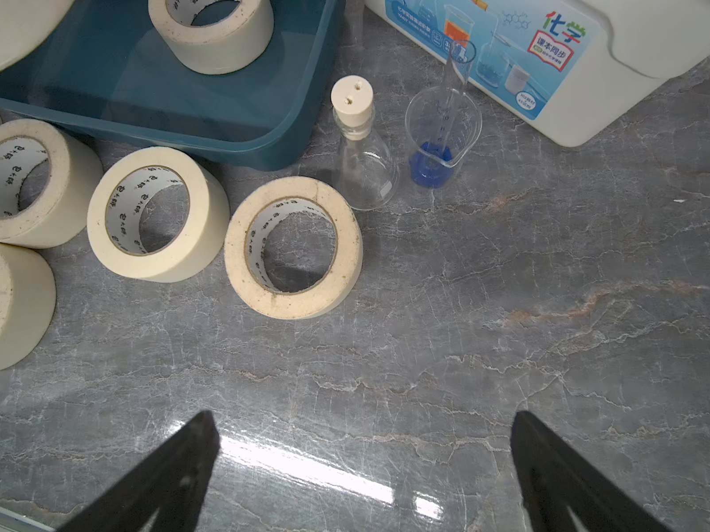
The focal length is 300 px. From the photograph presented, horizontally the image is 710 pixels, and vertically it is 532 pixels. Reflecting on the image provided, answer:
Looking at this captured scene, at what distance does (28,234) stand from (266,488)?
310 mm

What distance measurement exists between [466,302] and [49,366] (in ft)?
1.317

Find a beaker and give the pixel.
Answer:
[440,133]

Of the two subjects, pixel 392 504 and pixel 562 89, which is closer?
pixel 562 89

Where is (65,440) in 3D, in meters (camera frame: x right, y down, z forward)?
(-0.266, 0.149, 0.285)

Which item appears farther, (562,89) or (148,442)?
(148,442)

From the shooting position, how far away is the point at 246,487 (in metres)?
0.263

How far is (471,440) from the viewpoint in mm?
251

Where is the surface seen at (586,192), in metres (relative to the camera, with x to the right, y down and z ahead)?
(0.217, -0.064, 0.275)

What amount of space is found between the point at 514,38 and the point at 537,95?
49 mm

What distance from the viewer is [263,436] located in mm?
268

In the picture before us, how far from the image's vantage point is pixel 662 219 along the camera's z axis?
10.42 inches

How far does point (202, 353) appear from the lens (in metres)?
0.286

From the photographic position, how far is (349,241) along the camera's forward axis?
9.95 inches

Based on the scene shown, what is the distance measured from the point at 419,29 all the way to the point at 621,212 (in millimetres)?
250

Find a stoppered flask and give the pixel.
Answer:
(362, 174)

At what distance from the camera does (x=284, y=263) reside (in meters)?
0.293

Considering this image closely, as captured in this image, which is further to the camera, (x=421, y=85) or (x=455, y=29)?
(x=421, y=85)

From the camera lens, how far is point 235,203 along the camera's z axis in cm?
30.8
